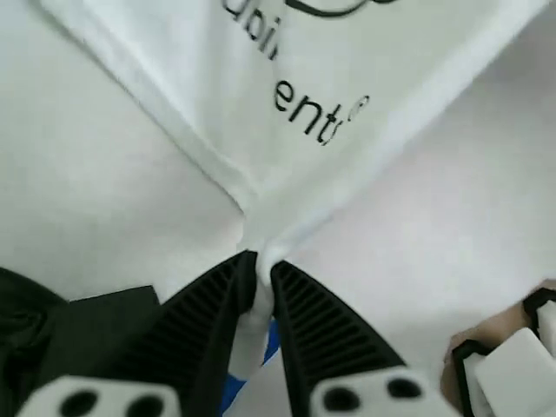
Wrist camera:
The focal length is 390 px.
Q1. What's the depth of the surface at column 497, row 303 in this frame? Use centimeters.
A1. approx. 23.8 cm

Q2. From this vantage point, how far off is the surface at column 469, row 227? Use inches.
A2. approx. 8.6 in

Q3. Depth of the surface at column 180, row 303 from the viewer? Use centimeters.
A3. approx. 10.3 cm

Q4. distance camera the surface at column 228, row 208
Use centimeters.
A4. approx. 21.9 cm

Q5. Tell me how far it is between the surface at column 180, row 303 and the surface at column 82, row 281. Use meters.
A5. approx. 0.168 m

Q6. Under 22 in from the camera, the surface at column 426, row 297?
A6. yes

